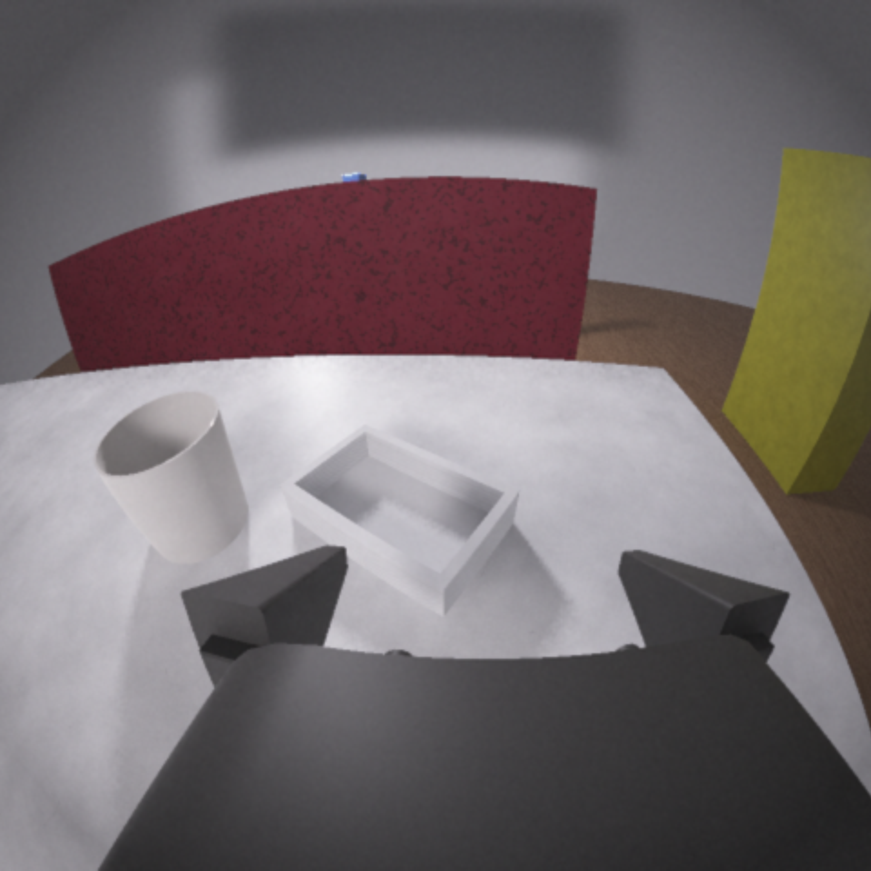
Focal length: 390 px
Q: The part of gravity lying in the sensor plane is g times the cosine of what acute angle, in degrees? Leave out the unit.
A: 36
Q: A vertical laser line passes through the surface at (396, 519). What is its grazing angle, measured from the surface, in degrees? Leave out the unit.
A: 90
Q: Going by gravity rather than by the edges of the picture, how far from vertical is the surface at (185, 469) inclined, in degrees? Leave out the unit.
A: 2
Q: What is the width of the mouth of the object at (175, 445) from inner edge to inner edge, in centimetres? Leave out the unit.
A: 6.7
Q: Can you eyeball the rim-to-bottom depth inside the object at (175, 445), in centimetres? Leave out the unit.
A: 5.8
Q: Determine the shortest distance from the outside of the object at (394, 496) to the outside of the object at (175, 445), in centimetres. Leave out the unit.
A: 2.4
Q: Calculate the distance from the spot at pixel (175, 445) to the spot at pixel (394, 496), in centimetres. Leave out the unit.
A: 13.1
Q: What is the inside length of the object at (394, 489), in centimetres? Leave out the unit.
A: 8.6
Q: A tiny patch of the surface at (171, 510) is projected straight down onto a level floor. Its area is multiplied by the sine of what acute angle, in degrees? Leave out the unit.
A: 4
